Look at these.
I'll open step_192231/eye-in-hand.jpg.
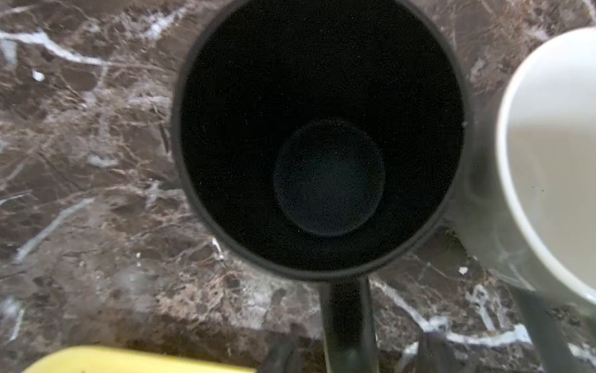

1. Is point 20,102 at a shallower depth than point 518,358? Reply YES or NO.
NO
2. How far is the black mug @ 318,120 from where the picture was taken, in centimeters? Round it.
about 21 centimeters
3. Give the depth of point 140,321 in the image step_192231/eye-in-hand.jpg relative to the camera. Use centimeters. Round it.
about 21 centimeters
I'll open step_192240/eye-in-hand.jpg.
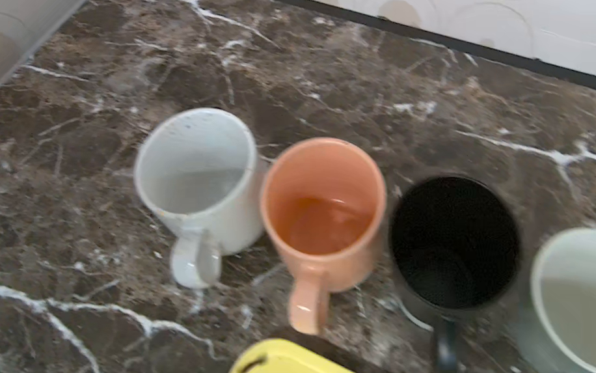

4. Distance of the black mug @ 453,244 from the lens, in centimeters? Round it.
about 36 centimeters
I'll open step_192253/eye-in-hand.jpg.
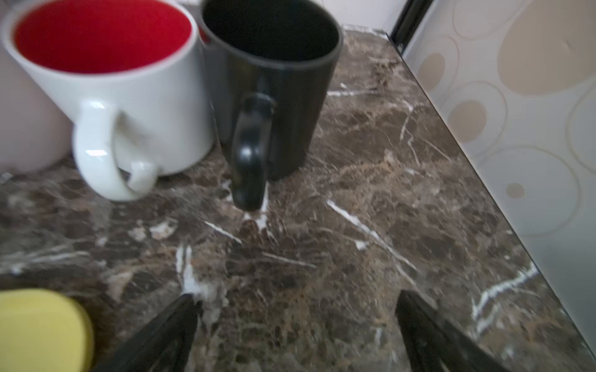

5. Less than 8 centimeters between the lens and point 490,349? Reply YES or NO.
NO
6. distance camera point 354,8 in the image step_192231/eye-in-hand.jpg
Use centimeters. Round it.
about 13 centimeters
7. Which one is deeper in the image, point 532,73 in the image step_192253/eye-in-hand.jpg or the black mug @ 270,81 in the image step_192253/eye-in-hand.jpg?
point 532,73 in the image step_192253/eye-in-hand.jpg
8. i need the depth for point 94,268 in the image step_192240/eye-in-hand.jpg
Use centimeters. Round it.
about 42 centimeters
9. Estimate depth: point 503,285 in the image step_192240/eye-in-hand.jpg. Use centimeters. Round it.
about 27 centimeters
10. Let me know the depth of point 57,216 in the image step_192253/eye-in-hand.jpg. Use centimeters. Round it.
about 14 centimeters
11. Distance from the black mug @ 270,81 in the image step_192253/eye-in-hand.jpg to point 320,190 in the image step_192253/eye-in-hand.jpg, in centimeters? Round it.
about 10 centimeters
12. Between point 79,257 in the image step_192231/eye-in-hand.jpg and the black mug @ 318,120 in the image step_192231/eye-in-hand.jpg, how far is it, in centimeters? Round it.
about 13 centimeters
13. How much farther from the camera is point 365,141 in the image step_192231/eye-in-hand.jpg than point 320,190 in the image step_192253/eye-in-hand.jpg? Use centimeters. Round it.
3 centimeters
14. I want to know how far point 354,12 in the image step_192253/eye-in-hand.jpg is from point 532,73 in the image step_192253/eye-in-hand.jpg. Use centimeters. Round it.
about 27 centimeters
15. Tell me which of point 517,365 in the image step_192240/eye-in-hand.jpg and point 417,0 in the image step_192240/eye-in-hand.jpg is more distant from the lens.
point 417,0 in the image step_192240/eye-in-hand.jpg
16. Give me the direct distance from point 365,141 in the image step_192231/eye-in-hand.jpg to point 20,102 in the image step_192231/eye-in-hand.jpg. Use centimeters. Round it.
about 19 centimeters
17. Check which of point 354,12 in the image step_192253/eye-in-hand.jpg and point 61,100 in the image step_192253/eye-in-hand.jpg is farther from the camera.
point 354,12 in the image step_192253/eye-in-hand.jpg
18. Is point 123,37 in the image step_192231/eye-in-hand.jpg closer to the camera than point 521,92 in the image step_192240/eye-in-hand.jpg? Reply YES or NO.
YES
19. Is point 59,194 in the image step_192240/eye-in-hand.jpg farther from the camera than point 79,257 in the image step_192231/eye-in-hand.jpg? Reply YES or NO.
YES
